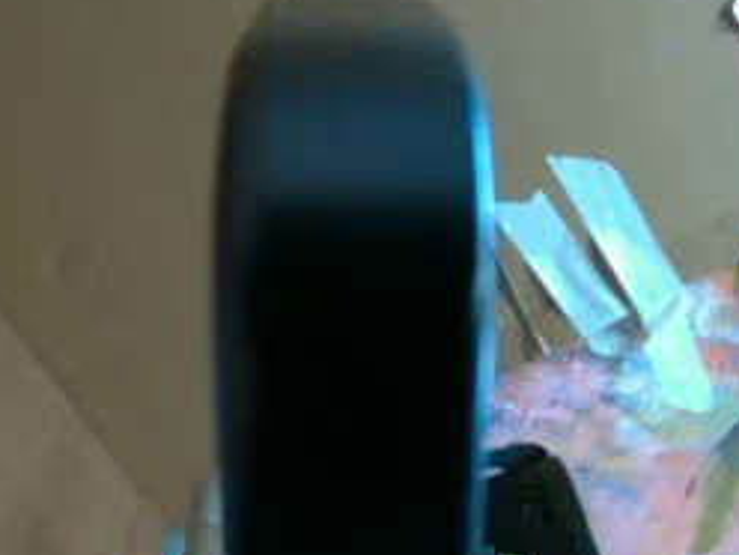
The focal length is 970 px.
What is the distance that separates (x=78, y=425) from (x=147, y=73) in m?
0.35

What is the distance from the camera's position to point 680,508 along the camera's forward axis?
43.00 inches

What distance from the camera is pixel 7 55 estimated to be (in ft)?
2.80

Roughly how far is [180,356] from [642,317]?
470 millimetres

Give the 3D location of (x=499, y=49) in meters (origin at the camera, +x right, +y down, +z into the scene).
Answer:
(0.114, -0.199, 0.881)

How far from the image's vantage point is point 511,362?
1000 mm

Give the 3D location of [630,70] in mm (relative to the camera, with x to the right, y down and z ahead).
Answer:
(234, -185, 898)

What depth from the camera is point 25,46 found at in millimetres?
851

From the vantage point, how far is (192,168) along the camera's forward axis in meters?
0.90

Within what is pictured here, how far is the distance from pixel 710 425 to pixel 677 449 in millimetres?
44

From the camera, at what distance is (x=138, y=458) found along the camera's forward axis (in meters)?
1.00

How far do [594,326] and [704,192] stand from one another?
0.548 ft

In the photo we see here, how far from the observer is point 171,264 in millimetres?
932

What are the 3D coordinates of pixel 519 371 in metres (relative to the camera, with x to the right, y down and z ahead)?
(0.157, 0.099, 1.011)

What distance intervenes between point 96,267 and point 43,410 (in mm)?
146

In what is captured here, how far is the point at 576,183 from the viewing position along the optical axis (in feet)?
3.06

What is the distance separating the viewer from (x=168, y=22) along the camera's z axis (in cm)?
85.1

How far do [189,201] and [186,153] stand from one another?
44mm
